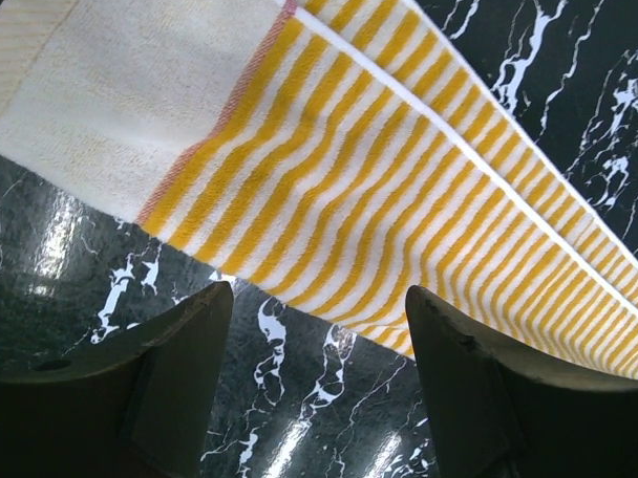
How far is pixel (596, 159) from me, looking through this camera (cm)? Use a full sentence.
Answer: The distance between the lens and pixel (596, 159) is 30.8 centimetres.
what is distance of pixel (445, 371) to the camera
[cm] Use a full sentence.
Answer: The range from the camera to pixel (445, 371) is 10.5 centimetres.
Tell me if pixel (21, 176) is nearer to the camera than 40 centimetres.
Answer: Yes
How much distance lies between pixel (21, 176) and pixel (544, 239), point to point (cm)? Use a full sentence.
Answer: Taking depth into account, pixel (21, 176) and pixel (544, 239) are 34.6 centimetres apart.
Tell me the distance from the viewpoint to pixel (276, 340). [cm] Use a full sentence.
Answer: From the viewpoint of this photo, pixel (276, 340) is 28.4 centimetres away.
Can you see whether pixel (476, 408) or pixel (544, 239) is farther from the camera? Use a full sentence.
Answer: Of pixel (476, 408) and pixel (544, 239), the one with the larger depth is pixel (544, 239).
